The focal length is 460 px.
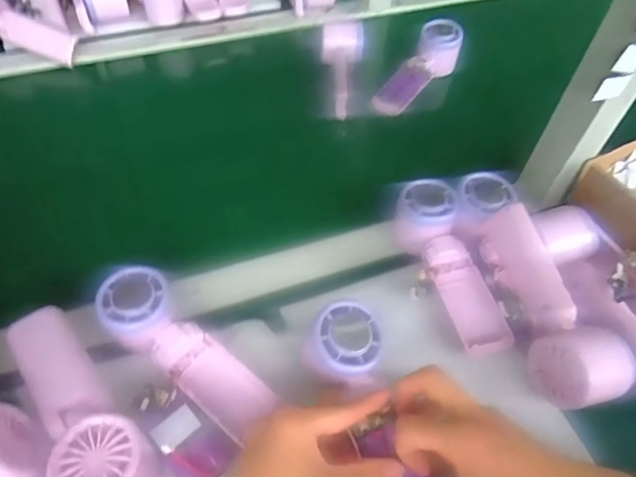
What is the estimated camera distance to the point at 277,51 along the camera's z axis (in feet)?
2.506

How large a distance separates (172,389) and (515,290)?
29.0 centimetres

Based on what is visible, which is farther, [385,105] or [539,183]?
[385,105]

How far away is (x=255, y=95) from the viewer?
31.60 inches

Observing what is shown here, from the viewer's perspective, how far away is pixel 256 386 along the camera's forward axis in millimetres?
359

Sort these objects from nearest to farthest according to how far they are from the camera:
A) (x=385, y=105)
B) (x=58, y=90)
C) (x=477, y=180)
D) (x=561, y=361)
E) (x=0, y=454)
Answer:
(x=0, y=454)
(x=561, y=361)
(x=477, y=180)
(x=385, y=105)
(x=58, y=90)

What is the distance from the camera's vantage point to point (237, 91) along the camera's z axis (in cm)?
78.9

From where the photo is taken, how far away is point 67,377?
1.085 ft

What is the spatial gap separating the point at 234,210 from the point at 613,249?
64.3cm

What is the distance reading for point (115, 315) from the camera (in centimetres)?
35.5

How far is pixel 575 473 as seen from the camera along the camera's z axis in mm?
274

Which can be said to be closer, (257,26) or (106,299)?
(106,299)

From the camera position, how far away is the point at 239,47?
73.7 cm

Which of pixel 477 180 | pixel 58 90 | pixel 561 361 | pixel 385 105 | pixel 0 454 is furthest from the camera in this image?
pixel 58 90

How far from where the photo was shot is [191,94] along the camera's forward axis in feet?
2.520

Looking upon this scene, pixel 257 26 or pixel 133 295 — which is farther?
pixel 257 26

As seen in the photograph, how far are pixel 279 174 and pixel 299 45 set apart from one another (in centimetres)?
23.8

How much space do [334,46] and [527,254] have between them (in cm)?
39.2

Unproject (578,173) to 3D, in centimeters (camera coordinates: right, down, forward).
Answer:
(26.0, -6.5, 46.3)

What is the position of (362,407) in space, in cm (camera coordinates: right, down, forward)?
(3.0, 11.5, 31.4)

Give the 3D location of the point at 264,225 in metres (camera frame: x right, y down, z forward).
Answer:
(-0.106, -0.025, 0.918)

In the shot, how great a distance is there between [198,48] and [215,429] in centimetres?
59.0

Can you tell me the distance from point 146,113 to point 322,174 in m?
0.327
